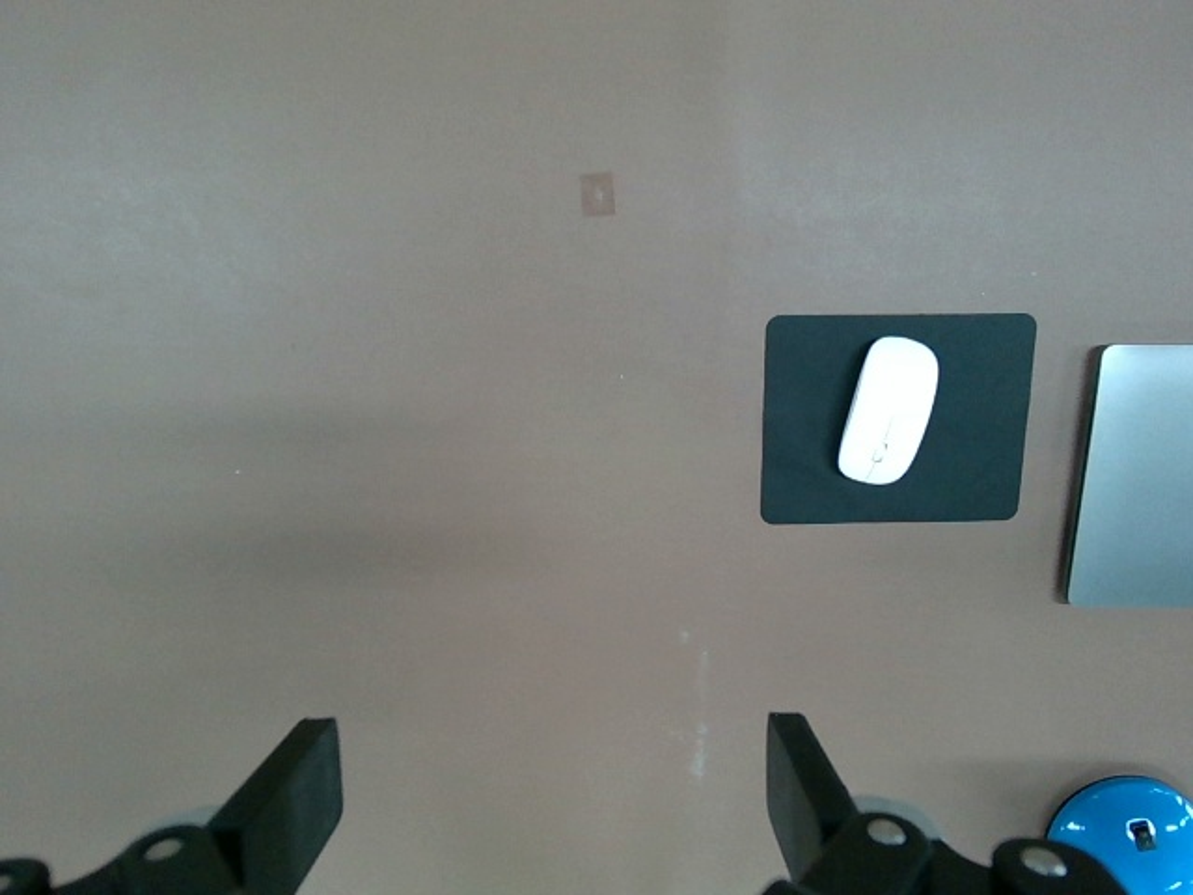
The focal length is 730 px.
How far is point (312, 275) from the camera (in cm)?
52.8
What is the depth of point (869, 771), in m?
0.624
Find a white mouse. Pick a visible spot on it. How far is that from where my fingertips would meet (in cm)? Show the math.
Where the fingertips would meet: at (556, 728), depth ≈ 16.4 cm
White mouse: at (901, 371), depth ≈ 52.8 cm
Forward = object depth - fingertip depth = 52.8 - 16.4 = 36.4 cm
Right of the fingertips ≈ 23.0 cm
Down from the fingertips ≈ -12.4 cm
Distance = √(forward² + right² + down²) = √(36.4² + 23.0² + (-12.4)²) = 44.8 cm
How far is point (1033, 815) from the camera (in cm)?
63.6
